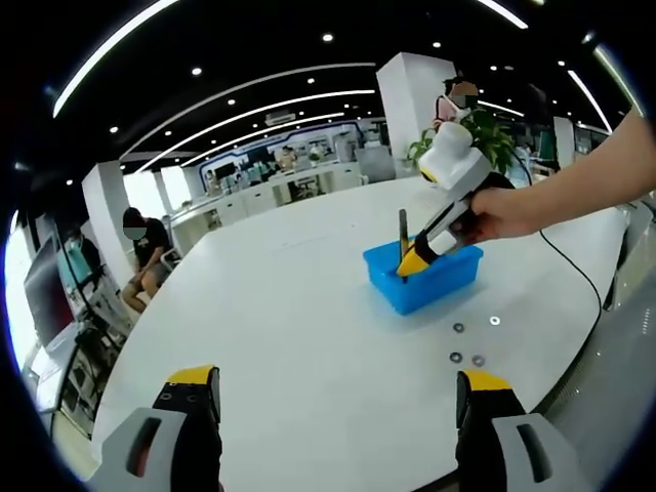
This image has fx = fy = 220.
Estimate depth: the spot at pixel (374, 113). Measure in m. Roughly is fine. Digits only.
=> 4.80
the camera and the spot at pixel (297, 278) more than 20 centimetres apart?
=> Yes
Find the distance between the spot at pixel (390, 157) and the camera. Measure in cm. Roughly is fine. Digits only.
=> 233
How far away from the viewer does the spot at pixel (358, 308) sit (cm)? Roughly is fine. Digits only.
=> 33
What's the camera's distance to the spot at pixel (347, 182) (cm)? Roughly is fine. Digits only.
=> 255
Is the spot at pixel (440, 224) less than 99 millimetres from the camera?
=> No
